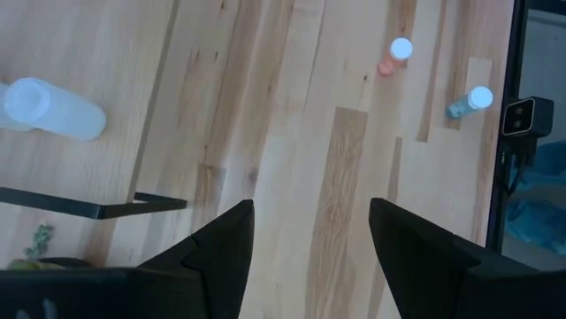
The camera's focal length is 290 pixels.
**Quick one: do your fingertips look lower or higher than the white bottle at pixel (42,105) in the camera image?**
Lower

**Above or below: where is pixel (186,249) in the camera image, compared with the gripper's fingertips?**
Below

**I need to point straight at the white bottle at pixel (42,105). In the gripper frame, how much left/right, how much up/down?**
0.174 m left, 0.026 m up

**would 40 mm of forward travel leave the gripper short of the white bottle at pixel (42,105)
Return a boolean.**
True

